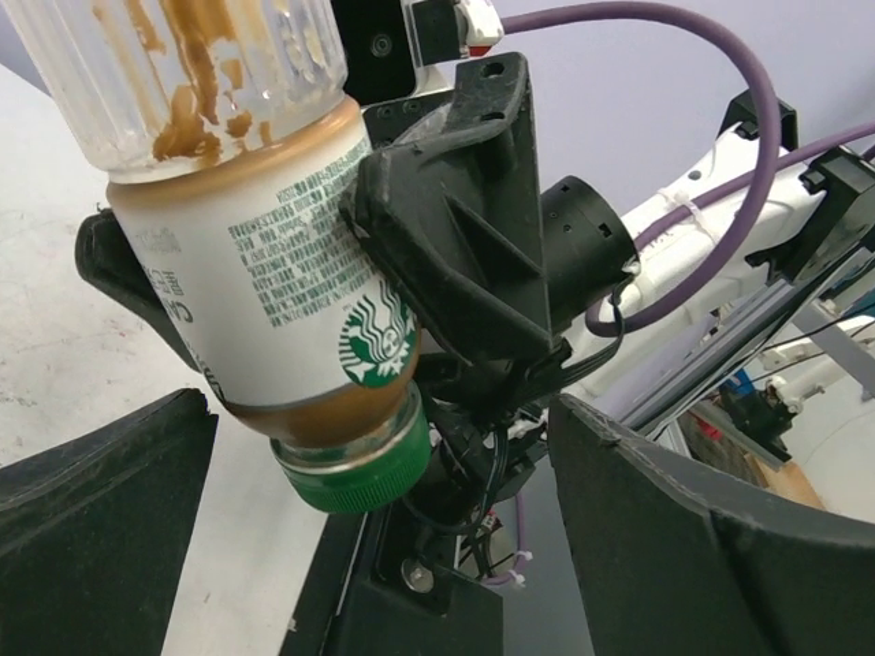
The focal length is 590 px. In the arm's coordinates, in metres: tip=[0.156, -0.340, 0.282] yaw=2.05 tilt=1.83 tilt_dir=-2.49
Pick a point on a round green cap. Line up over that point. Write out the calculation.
Round green cap: pixel (353, 472)
Spot straight below the gripper: (375, 402)
Error right in the image ≈ -0.001 m
Error up in the image ≈ -0.020 m
Image right, in the arm's axes = (cos(yaw), sin(yaw)) = (cos(2.05), sin(2.05)) = (-0.461, 0.887)
Image up, in the arm's axes = (-sin(yaw), cos(yaw)) = (-0.887, -0.461)
Move = error right × image right + error up × image up = -0.001 × (-0.461, 0.887) + (-0.020) × (-0.887, -0.461) = (0.018, 0.008) m
New position = tip + move = (0.156, -0.340) + (0.018, 0.008) = (0.174, -0.332) m
Length of the move = √(0.018² + 0.008²) = 0.01970 m
Lined up before moving (within 0.02 m)? 0.01970 < 0.02, so yes
